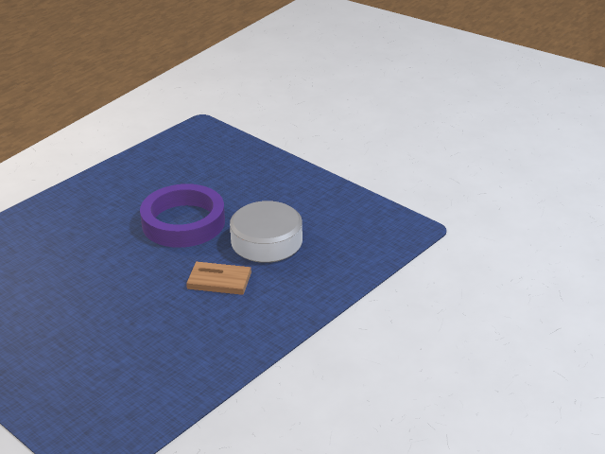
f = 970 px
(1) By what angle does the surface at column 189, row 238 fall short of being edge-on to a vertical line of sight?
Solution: 0°
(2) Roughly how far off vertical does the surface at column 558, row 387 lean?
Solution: 90°
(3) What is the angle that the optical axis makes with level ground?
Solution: 35°
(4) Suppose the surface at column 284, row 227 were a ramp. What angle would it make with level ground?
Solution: 0°
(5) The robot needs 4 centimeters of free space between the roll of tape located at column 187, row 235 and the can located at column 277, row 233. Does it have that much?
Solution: no
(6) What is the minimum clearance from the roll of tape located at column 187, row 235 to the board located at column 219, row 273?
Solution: 4 centimeters
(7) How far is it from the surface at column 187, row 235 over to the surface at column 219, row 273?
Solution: 8 centimeters
